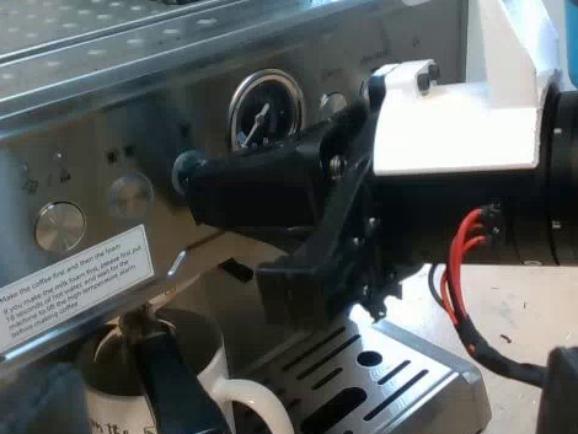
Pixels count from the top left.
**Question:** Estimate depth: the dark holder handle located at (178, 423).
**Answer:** 28.1 cm.

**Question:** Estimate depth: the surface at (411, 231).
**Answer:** 24.2 cm.

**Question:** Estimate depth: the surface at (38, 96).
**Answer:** 25.3 cm.

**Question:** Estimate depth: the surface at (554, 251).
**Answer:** 22.9 cm.

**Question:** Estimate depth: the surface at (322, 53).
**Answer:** 33.9 cm.

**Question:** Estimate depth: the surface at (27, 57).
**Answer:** 26.1 cm.

